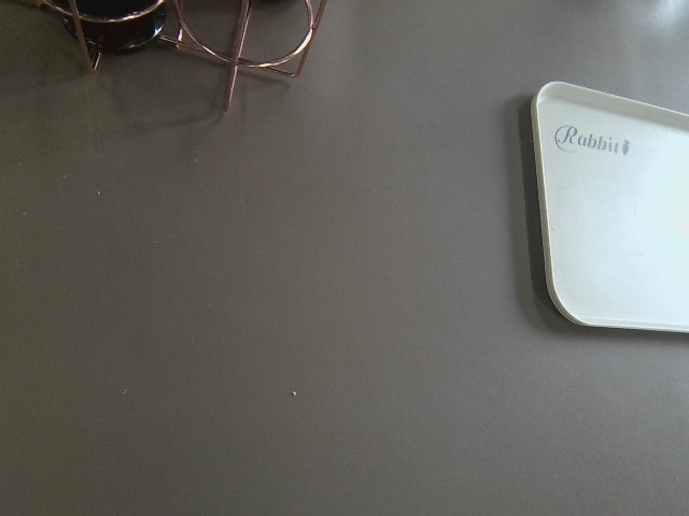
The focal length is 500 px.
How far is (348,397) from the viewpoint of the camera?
1.091 ft

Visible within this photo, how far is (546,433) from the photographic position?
37.3 centimetres

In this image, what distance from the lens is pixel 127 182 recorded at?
322mm

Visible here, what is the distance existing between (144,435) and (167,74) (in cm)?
23.9

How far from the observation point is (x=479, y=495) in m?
0.344

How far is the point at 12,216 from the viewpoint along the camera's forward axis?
29.6 cm

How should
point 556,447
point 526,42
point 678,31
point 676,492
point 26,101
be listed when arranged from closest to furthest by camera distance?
point 26,101 < point 556,447 < point 676,492 < point 526,42 < point 678,31

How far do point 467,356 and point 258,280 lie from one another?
162 mm

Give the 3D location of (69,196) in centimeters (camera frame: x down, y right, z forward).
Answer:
(-4.0, -17.0, 30.9)

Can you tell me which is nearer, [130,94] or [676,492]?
[130,94]

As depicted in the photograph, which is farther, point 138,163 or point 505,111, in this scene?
point 505,111

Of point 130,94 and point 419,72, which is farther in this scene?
point 419,72

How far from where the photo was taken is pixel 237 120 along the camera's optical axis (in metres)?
0.357

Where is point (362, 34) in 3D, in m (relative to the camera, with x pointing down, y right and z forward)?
(-0.186, 0.014, 0.412)

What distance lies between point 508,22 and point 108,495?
1.625 feet

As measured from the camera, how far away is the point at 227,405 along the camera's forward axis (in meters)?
0.308

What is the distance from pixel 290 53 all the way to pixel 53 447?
306mm

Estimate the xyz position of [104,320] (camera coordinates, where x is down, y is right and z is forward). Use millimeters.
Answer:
(36, -143, 298)

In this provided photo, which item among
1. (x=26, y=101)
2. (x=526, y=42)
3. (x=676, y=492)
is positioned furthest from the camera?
(x=526, y=42)

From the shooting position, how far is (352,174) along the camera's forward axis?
37.6 centimetres

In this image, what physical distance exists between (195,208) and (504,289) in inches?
9.42

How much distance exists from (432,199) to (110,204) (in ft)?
0.755

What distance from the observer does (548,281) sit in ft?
1.316
